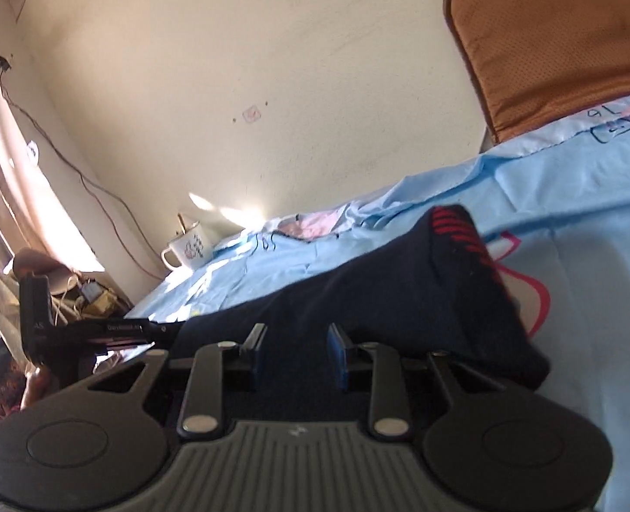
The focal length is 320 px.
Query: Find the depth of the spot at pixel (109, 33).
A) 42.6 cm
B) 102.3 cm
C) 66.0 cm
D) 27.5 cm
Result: A
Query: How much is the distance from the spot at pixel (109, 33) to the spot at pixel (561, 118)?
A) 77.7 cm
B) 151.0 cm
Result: A
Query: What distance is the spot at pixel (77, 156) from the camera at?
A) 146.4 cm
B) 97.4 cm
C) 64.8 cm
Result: C
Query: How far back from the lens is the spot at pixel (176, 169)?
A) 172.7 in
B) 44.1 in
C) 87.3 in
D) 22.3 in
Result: D
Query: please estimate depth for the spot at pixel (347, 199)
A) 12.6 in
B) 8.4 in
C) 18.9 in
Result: C
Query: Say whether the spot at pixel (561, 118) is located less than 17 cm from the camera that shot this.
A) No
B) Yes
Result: A
